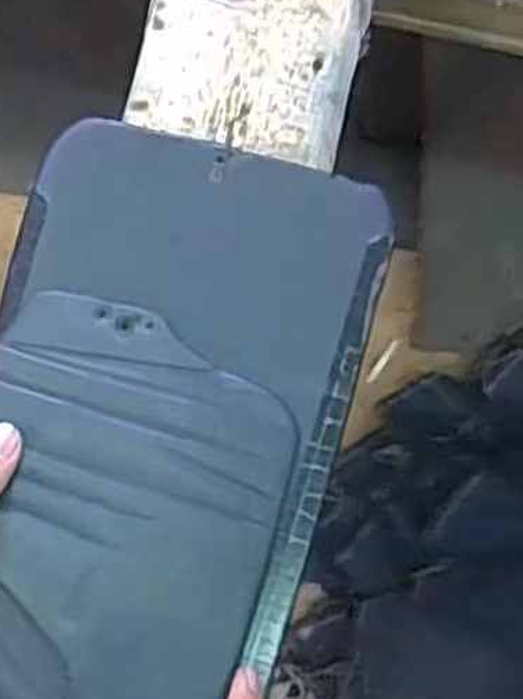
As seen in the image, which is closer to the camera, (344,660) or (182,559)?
(182,559)

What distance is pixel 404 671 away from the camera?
132.5cm

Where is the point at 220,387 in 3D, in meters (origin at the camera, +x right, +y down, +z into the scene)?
(-0.021, 0.019, 0.519)

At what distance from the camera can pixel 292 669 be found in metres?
1.333

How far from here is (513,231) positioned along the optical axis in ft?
4.544

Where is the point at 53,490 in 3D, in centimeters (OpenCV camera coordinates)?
(-10.4, 7.0, 50.7)

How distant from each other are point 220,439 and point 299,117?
192 mm

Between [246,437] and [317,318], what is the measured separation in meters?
0.075

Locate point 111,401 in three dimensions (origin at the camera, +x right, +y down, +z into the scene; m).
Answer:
(-0.077, 0.027, 0.519)

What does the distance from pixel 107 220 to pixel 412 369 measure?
3.008 ft

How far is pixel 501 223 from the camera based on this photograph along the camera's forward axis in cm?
138.6

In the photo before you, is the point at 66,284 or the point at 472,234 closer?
the point at 66,284

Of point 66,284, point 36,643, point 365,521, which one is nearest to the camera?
point 36,643

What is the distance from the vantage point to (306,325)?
53.7 centimetres

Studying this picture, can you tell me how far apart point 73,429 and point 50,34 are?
1.058 metres

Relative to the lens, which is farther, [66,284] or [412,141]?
[412,141]

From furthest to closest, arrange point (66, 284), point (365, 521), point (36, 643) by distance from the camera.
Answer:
1. point (365, 521)
2. point (66, 284)
3. point (36, 643)

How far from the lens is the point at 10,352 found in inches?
20.55

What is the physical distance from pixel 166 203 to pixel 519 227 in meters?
0.924

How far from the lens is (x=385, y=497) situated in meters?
1.327

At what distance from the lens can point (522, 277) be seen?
4.557 feet

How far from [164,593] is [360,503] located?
0.859 metres

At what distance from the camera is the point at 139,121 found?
57.3cm
